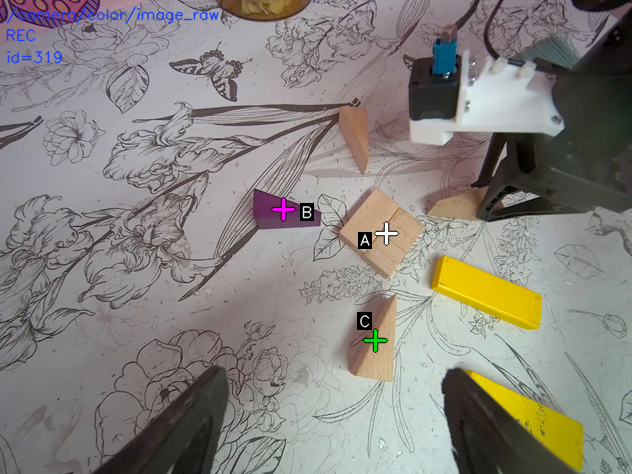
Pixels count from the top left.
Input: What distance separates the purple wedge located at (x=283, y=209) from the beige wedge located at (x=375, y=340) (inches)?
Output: 4.9 inches
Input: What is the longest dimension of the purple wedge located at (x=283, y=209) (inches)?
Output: 2.1 inches
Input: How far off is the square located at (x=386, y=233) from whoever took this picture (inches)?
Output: 9.7 inches
